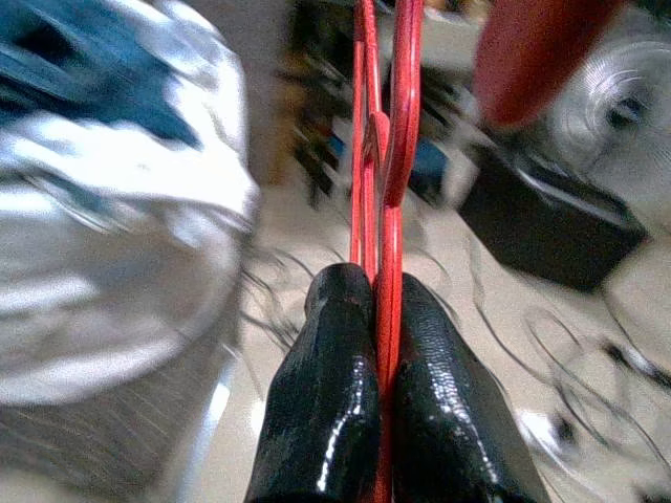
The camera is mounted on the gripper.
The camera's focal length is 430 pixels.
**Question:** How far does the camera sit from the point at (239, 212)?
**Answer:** The camera's distance to the point at (239, 212) comes out to 33.2 cm.

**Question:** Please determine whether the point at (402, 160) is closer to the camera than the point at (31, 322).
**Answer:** Yes.

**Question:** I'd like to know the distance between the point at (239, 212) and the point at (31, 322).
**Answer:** The distance from the point at (239, 212) to the point at (31, 322) is 20.6 cm.

